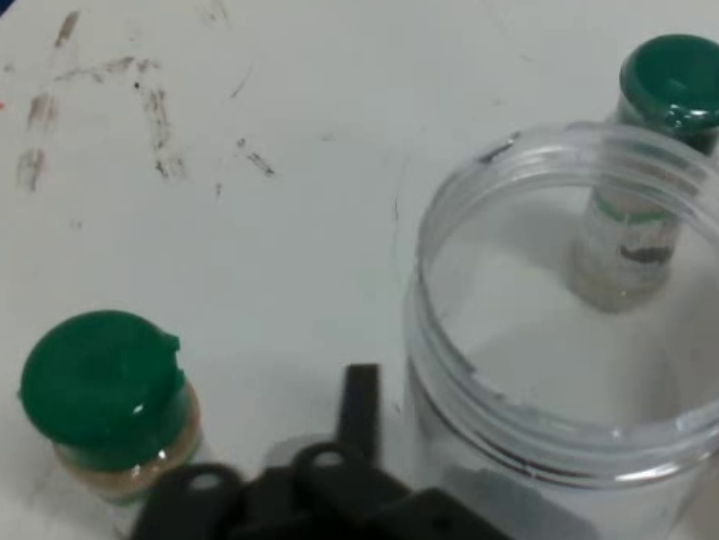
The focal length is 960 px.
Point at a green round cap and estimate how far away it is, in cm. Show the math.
Pixel: (102, 386)
Opposite edges: (89, 312), (117, 469)
Size in pixels = sqrt((117 - 89)**2 + (469 - 312)**2) = 159 px
True size ~ 3.9 cm
Depth = focal length * true size / size in pixels = 960 * 3.9 / 159 = 23.5 cm
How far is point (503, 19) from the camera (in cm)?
44.4
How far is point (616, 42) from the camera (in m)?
0.436
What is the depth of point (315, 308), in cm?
36.0
